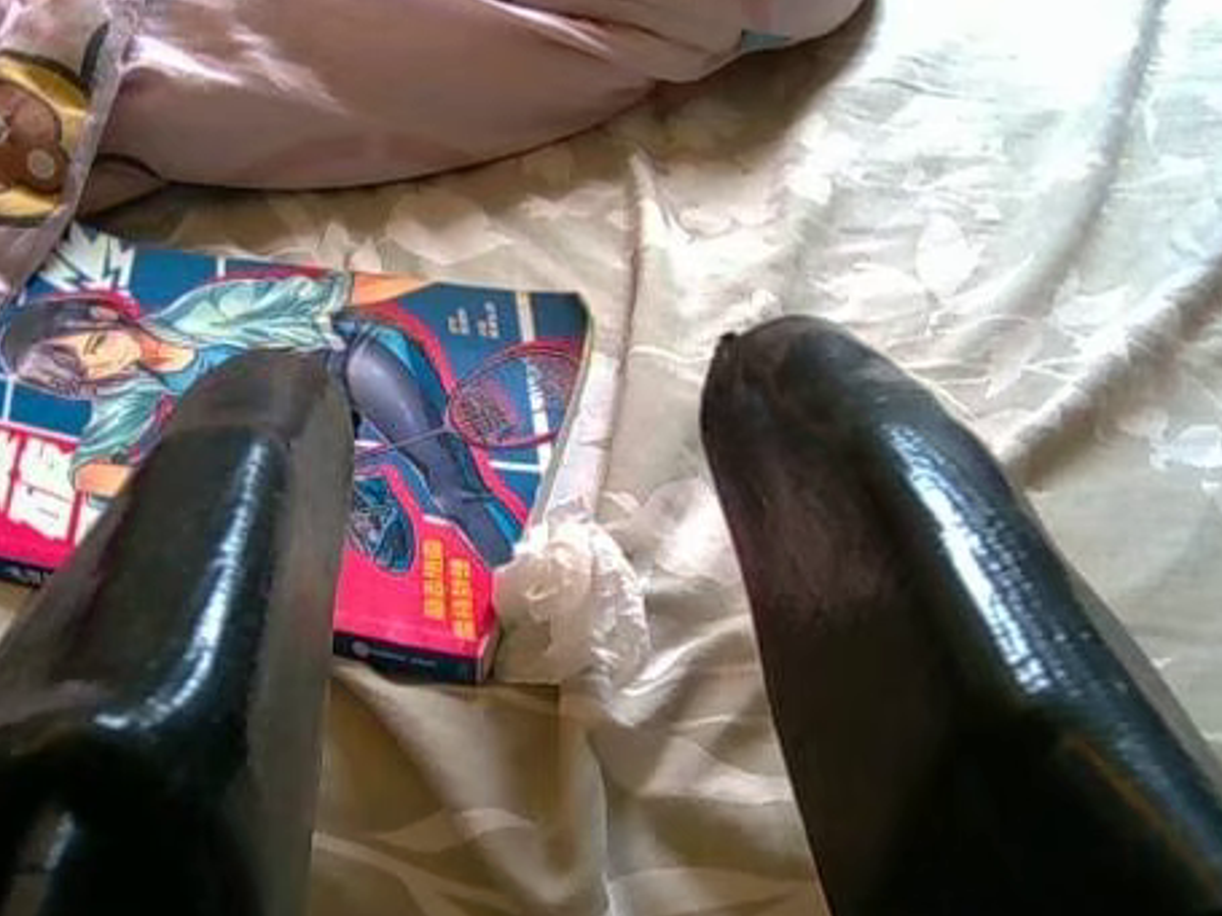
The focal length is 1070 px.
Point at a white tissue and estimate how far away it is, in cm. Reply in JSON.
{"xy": [570, 603], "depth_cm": 27.0}
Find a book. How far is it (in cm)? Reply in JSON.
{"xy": [457, 377], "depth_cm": 32.4}
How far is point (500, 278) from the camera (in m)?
0.365
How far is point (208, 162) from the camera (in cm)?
37.8
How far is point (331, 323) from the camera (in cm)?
33.9
